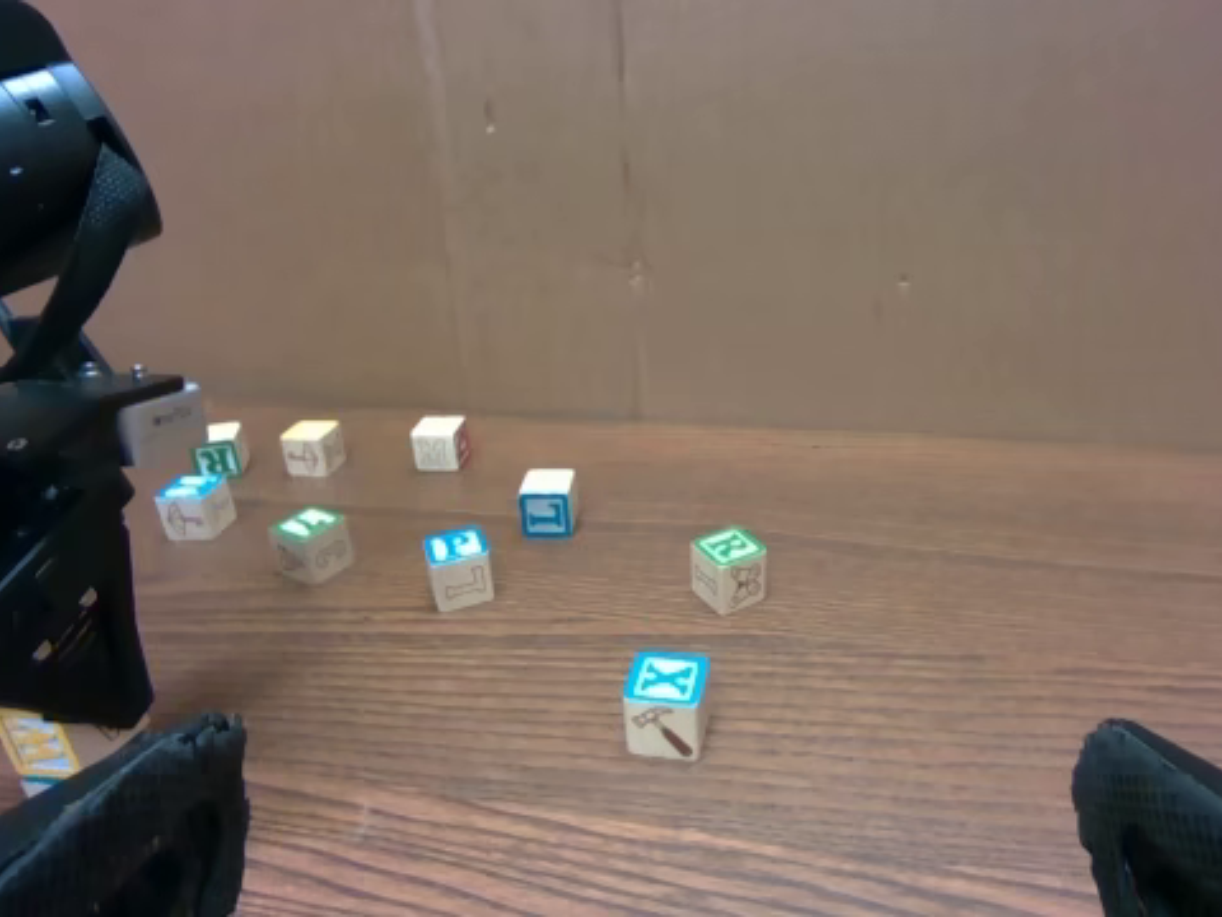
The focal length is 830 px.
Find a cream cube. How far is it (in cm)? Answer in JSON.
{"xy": [194, 500], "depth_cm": 49.1}
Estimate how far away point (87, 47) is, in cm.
62.1
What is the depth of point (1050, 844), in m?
0.294
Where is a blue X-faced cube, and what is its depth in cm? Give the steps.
Location: (551, 482)
Edge pixels: (548, 469), (548, 536)
Size in pixels = 536 − 469 = 67 px
Actual size ≈ 3.9 cm
Distance = focal length × actual size ÷ size in pixels = 830 × 3.9 ÷ 67 = 48.3 cm
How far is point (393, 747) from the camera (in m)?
0.345
